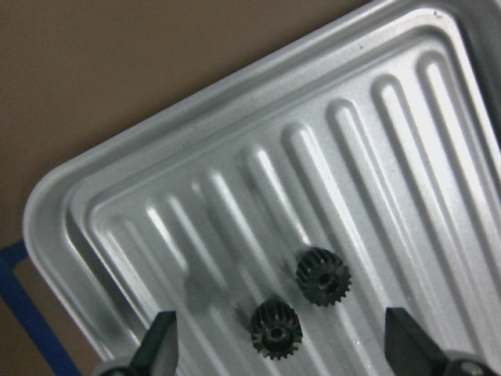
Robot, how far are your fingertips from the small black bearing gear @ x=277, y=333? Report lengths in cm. 0.6 cm
